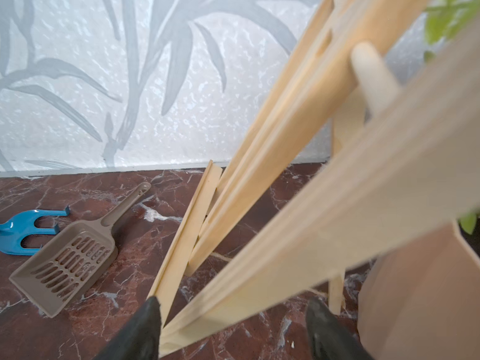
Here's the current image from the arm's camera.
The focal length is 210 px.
gap fingertips the brown slotted scoop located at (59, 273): 0.30 m
sideways offset of the blue garden fork from fingertips: 0.33 m left
the blue garden fork offset from the fingertips along pointing direction: 0.19 m
